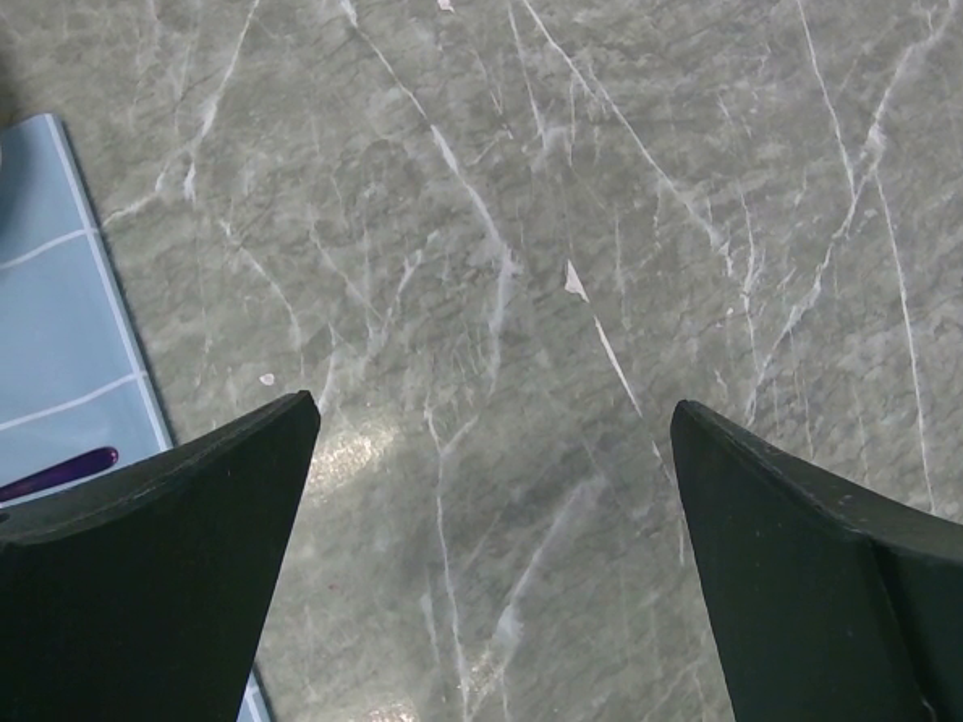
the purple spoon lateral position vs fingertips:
225 millimeters left
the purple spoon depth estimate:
309 millimeters
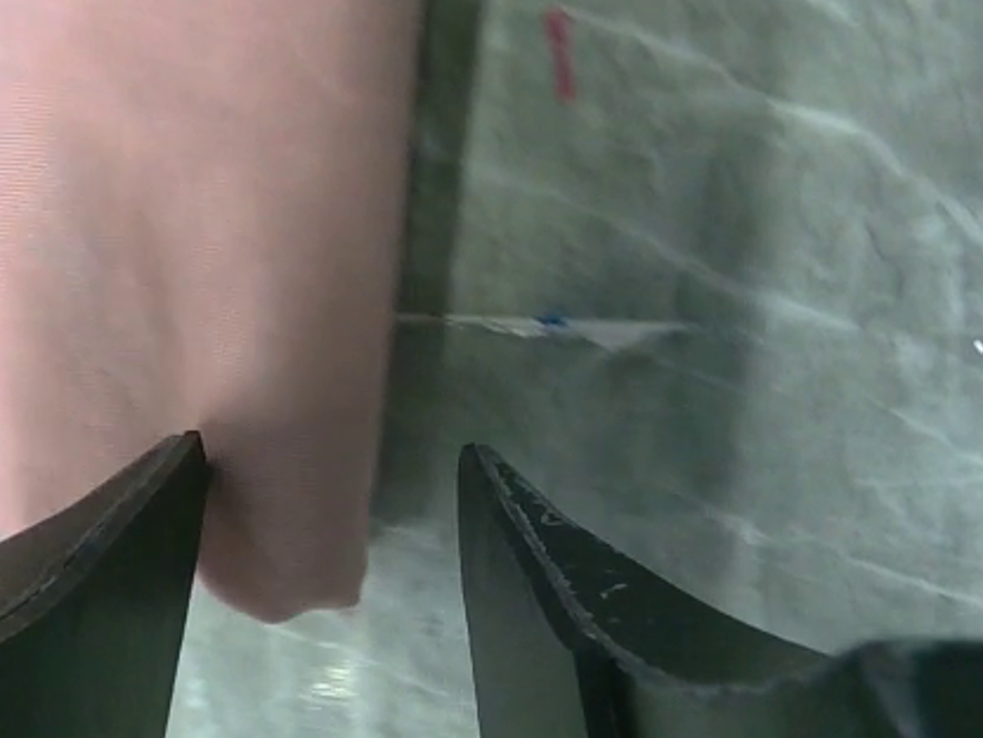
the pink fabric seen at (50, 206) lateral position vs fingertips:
50 millimeters left
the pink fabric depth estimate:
164 millimeters
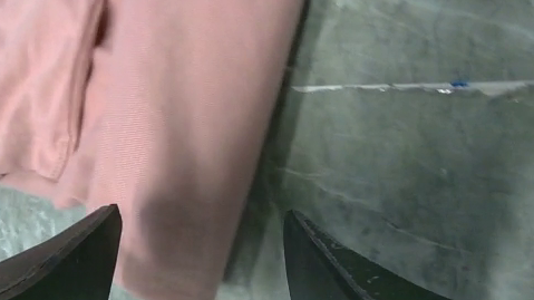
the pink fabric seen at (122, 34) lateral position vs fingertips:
34 millimeters left
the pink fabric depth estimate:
178 millimeters
